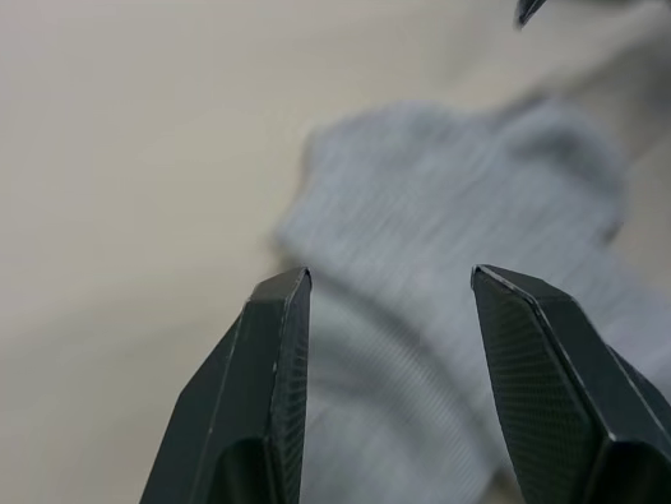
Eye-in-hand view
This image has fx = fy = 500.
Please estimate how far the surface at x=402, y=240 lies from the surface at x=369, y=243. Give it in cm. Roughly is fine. 1
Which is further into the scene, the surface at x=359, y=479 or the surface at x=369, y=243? surface at x=369, y=243
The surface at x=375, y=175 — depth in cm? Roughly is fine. 20
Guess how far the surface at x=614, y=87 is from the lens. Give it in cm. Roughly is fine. 23
